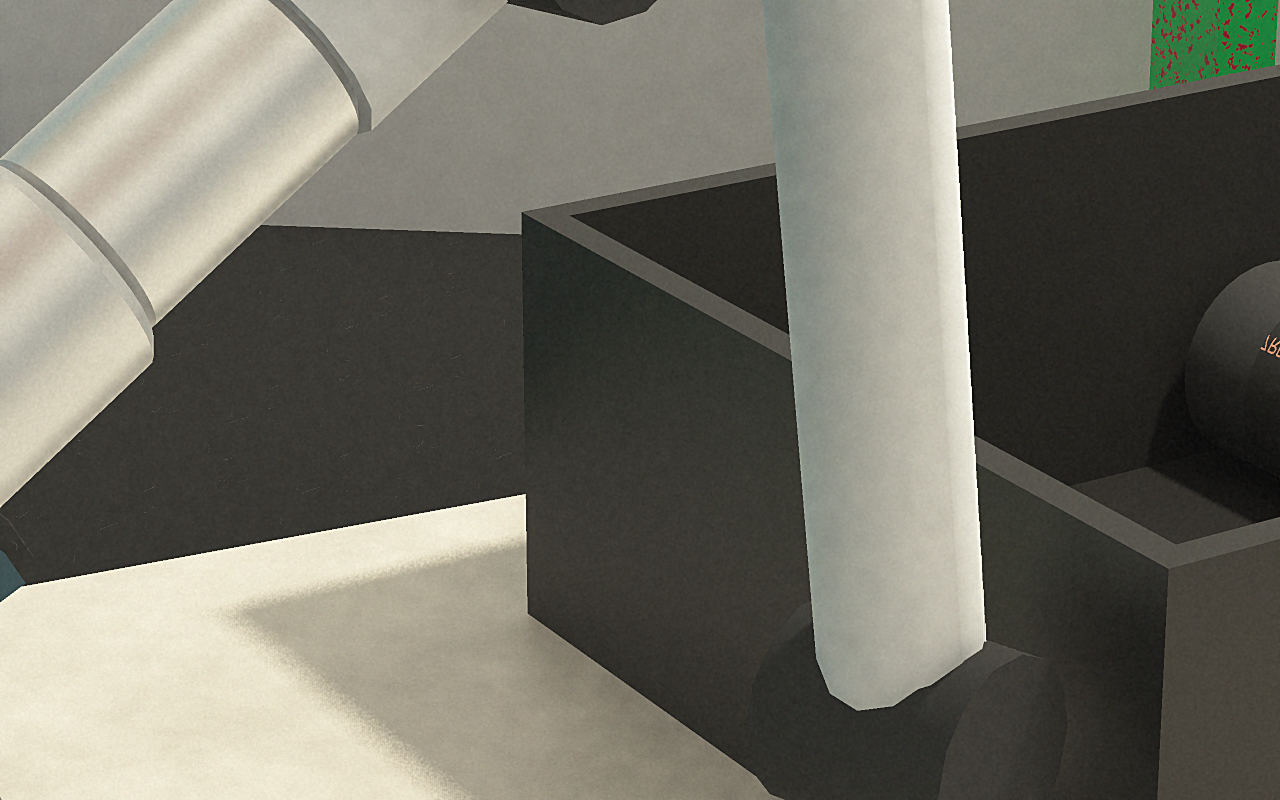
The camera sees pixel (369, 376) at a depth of 12.3 feet.
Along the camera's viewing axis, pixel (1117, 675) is 4.1 feet out.
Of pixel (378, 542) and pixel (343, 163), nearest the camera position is pixel (378, 542).
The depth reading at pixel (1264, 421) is 5.5 feet.
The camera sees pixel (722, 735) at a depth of 4.8 feet.
